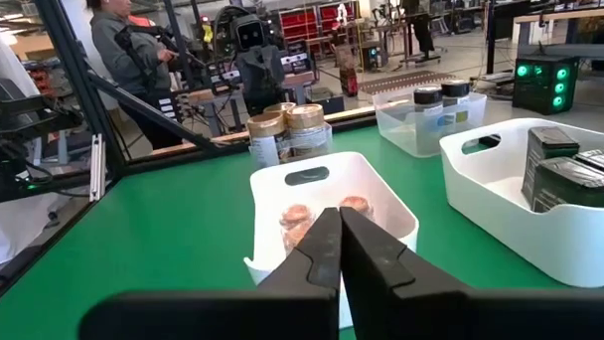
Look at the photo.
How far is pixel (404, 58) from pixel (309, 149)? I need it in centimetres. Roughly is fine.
415

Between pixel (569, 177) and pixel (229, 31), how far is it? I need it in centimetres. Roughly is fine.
52

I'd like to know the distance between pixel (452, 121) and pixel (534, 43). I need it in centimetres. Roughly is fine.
348

